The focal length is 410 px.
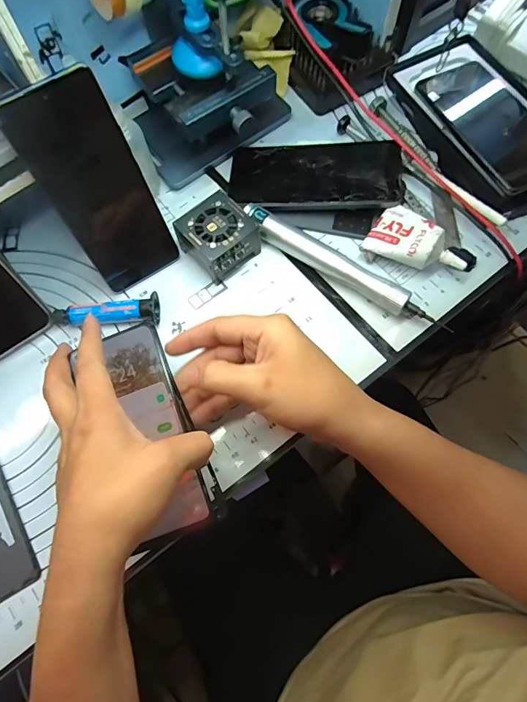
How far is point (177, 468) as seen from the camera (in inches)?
9.01

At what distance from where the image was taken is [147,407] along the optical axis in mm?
293

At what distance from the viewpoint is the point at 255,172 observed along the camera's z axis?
42.3 centimetres

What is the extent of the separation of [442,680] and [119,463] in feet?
0.914

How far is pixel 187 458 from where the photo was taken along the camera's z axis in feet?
0.772

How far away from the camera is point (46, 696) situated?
0.187 meters

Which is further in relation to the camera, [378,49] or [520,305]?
[520,305]

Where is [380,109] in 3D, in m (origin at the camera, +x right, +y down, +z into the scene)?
(0.123, -0.253, 0.451)

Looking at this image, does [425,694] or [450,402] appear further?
[450,402]

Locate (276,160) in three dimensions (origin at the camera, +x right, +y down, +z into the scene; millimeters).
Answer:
(13, -188, 420)

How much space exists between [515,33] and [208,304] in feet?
1.413

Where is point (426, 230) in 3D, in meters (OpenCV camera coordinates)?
(0.142, -0.103, 0.365)

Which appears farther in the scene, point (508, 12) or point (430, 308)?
point (508, 12)

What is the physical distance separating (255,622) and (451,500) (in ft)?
1.362

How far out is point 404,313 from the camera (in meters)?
0.366

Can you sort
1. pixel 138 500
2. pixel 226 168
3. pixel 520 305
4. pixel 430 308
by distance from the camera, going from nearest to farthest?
1. pixel 138 500
2. pixel 430 308
3. pixel 226 168
4. pixel 520 305

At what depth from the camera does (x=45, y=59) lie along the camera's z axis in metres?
0.365

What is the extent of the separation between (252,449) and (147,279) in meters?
0.191

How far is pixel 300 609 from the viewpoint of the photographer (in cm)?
56.9

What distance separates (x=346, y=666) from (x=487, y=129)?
0.738 metres

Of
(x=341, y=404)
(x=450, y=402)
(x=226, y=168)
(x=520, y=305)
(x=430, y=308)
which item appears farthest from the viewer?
(x=450, y=402)

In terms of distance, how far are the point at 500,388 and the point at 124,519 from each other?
3.761 feet

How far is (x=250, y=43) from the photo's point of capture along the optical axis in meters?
0.432
